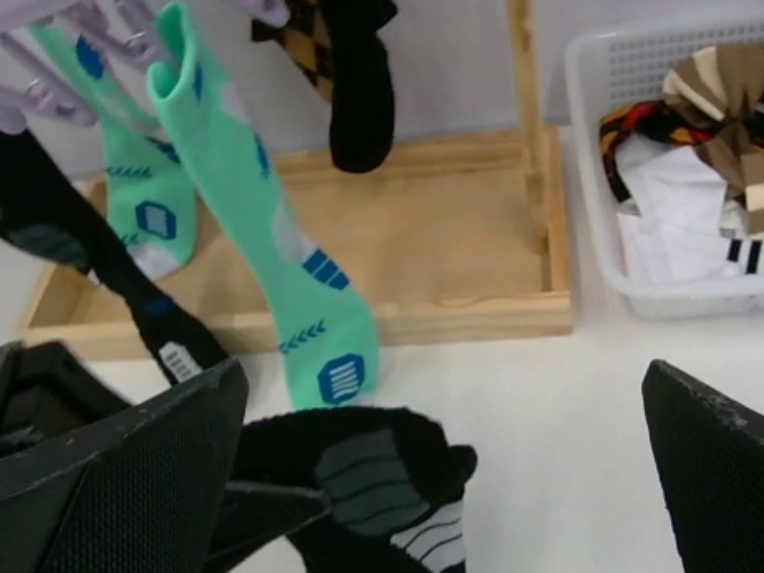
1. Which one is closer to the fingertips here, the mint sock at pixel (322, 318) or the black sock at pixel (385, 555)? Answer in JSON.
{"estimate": "black sock"}
